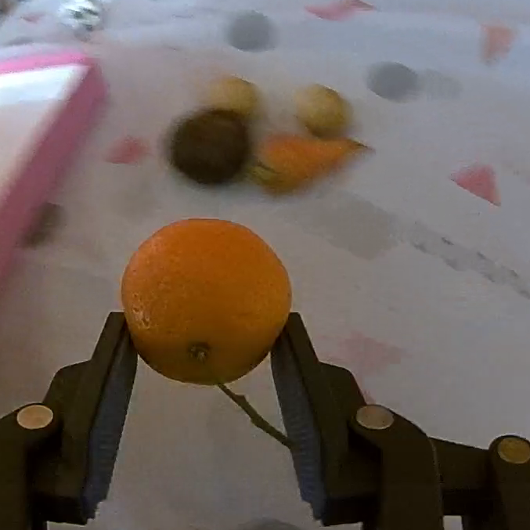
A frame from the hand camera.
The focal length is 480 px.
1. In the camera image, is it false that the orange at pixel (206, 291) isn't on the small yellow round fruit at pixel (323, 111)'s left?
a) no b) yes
b
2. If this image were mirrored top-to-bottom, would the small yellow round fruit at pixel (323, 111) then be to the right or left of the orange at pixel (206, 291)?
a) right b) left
a
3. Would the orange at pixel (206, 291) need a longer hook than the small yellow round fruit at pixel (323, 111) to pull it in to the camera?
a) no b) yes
a
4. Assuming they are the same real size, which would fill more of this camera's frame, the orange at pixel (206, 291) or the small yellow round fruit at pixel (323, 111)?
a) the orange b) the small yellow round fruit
a
